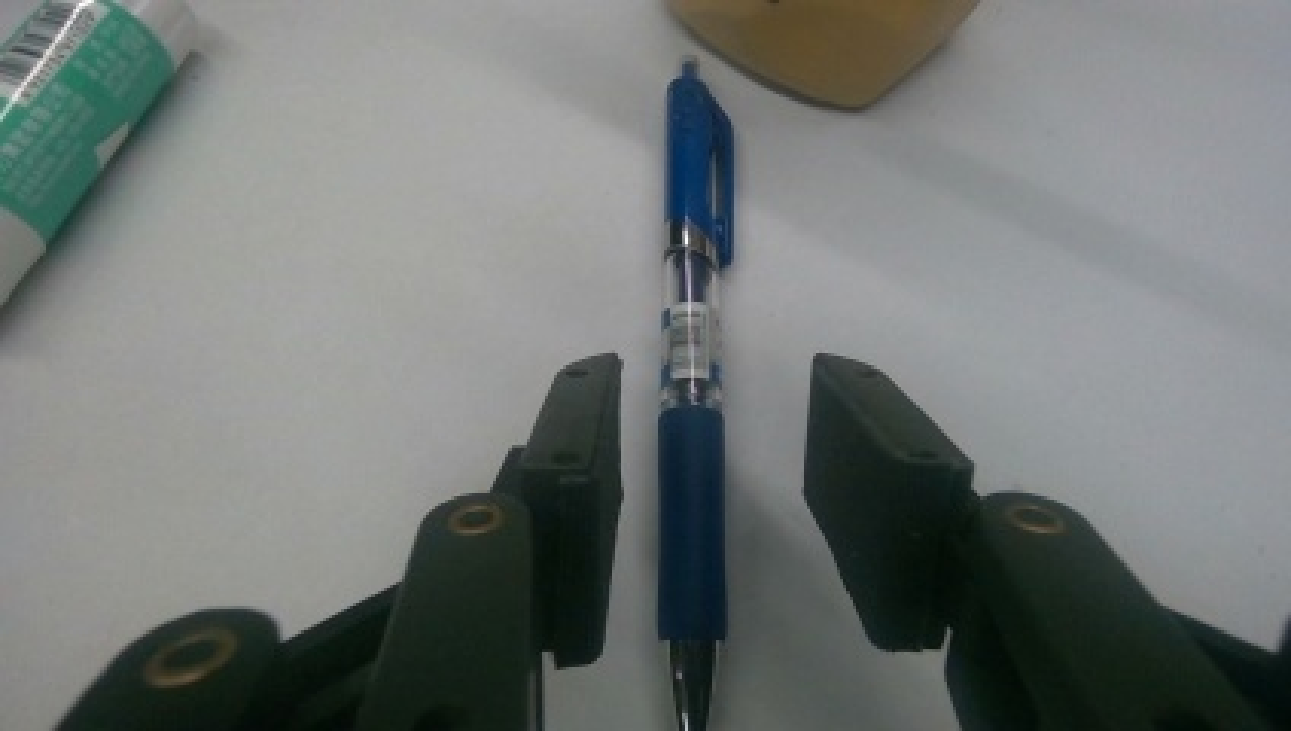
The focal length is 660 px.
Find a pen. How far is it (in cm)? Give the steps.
Pixel: (695, 254)
Edge pixels: (662, 394), (720, 394)
Size in pixels = 720 − 662 = 58 px
Real size ≈ 1.1 cm
Depth = focal length × real size ÷ size in pixels = 660 × 1.1 ÷ 58 = 12.5 cm
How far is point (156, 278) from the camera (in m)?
0.145
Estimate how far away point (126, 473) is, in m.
0.125
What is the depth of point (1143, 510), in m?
0.119
